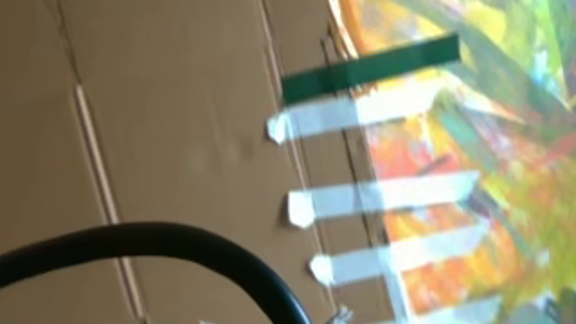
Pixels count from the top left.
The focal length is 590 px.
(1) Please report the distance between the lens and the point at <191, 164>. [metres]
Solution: About 0.959 metres from the camera.
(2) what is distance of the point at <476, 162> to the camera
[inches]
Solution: It's roughly 40.3 inches from the lens.
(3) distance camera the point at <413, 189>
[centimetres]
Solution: The depth is 101.2 centimetres.
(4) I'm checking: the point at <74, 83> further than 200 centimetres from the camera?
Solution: No.
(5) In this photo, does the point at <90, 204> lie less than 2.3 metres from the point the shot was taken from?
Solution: Yes.
